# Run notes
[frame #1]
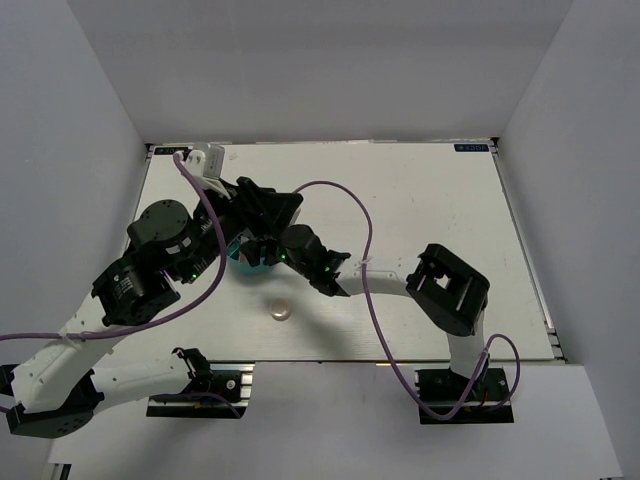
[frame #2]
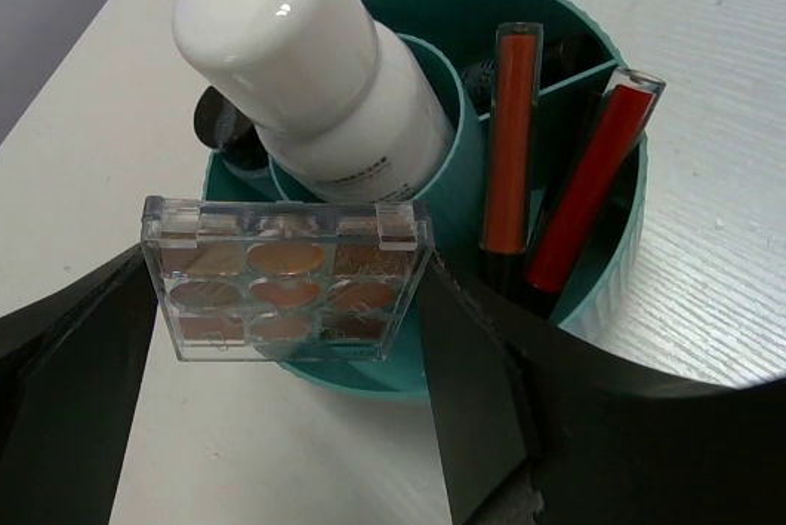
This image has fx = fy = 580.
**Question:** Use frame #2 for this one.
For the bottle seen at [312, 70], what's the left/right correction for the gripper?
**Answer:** 0.006 metres to the right

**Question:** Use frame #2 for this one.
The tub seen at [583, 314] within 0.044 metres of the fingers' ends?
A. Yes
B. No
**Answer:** B. No

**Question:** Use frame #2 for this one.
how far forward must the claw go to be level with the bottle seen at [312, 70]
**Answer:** 0.009 metres

